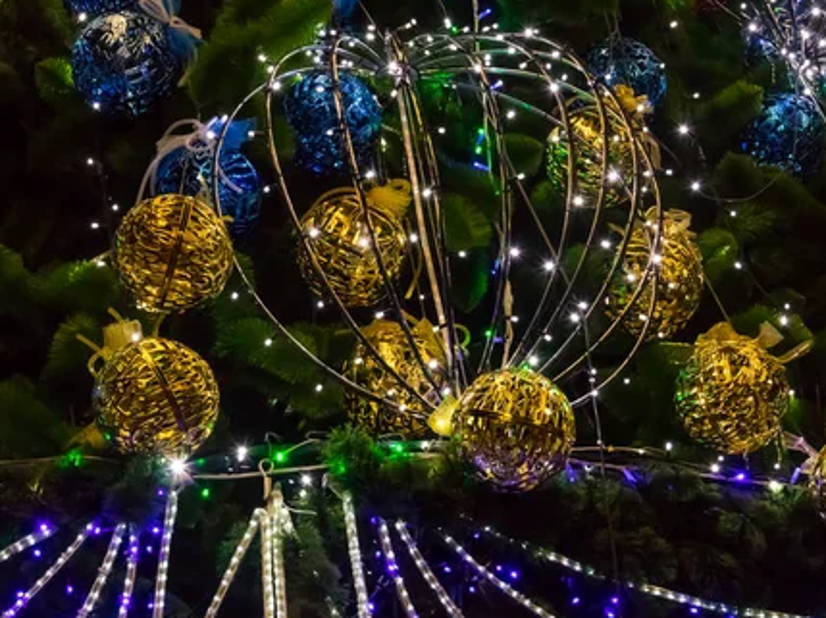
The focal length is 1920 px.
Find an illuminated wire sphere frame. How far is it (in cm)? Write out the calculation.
Location: (455, 222)
Edges: (382, 33), (547, 472)
Size in pixels = sqrt((547 - 382)^2 + (472 - 33)^2) = 469 px
Actual size ≈ 84.9 cm
Depth = focal length * actual size / size in pixels = 1920 * 84.9 / 469 = 347.6 cm
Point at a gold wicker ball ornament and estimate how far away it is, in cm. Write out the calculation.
Location: (732, 391)
Edges: (719, 324), (744, 453)
Size in pixels = sqrt((744 - 719)^2 + (453 - 324)^2) = 131 px
Actual size ≈ 22.8 cm
Depth = focal length * actual size / size in pixels = 1920 * 22.8 / 131 = 334.2 cm
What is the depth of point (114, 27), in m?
3.41
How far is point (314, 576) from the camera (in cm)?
313.7
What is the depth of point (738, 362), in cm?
334.0
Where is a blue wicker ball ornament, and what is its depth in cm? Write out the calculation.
Location: (126, 62)
Edges: (72, 64), (181, 60)
Size in pixels = sqrt((181 - 72)^2 + (64 - 60)^2) = 109 px
Actual size ≈ 19.6 cm
Depth = focal length * actual size / size in pixels = 1920 * 19.6 / 109 = 345.2 cm
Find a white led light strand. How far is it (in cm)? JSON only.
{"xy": [216, 601], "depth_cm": 310.7}
